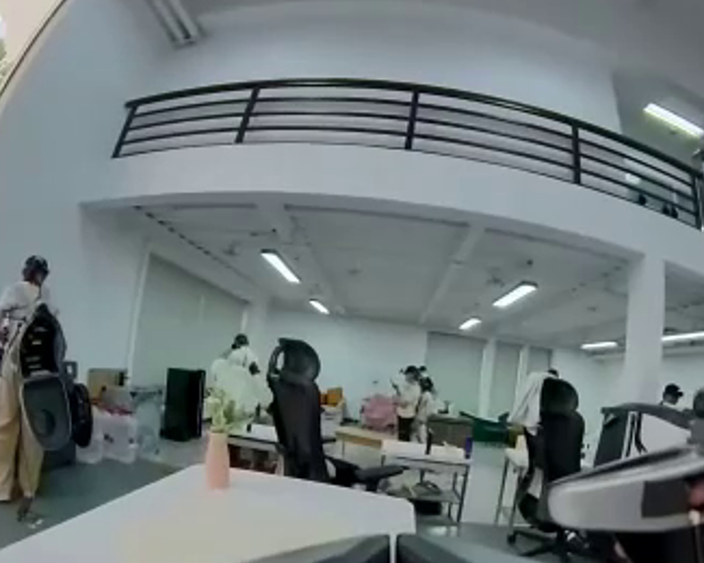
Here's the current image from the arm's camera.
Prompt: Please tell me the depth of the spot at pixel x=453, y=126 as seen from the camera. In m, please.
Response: The spot at pixel x=453, y=126 is at a depth of 2.853 meters.

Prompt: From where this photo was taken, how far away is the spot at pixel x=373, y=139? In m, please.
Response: The spot at pixel x=373, y=139 lies at roughly 2.912 meters from the camera.

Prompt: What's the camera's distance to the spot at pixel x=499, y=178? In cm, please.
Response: The estimated depth of the spot at pixel x=499, y=178 from the camera is 247.3 centimeters.

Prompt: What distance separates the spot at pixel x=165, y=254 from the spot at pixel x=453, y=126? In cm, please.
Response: Taking depth into account, the spot at pixel x=165, y=254 and the spot at pixel x=453, y=126 are 388.3 centimeters apart.

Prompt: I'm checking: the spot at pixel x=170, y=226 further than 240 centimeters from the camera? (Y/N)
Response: Y

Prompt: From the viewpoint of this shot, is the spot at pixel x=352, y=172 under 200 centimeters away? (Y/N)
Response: N

